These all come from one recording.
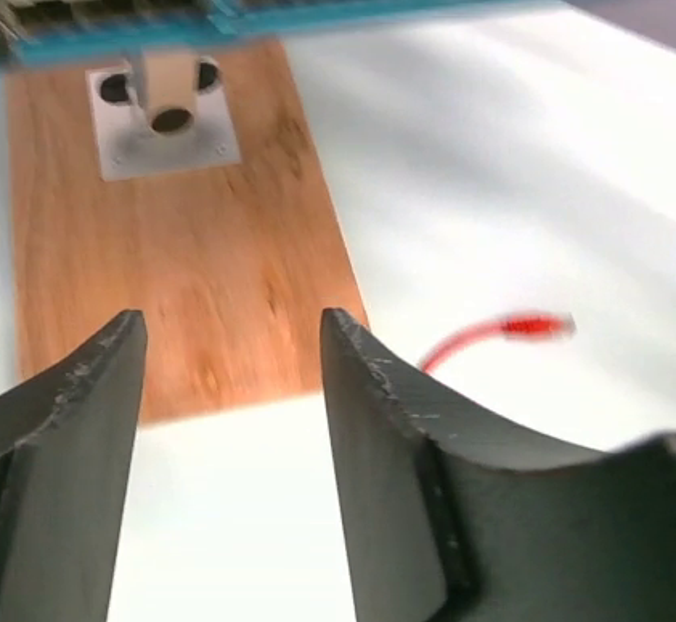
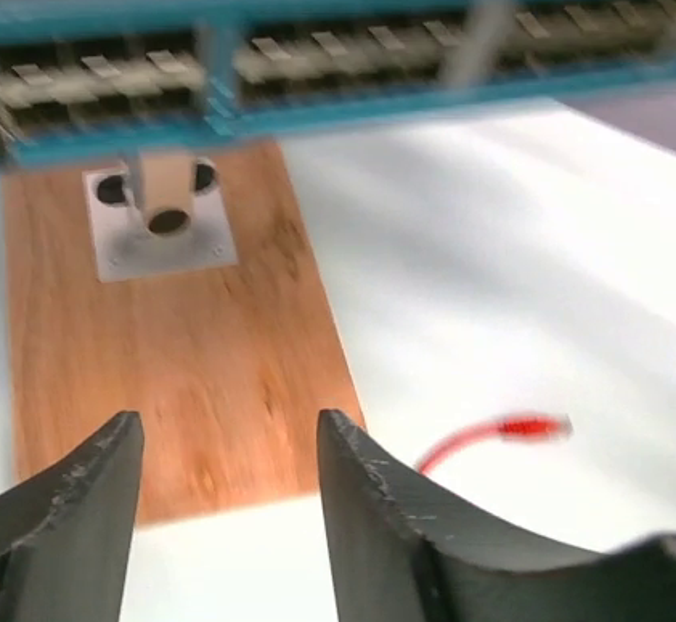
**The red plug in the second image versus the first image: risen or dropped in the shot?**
dropped

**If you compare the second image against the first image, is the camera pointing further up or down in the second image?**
up

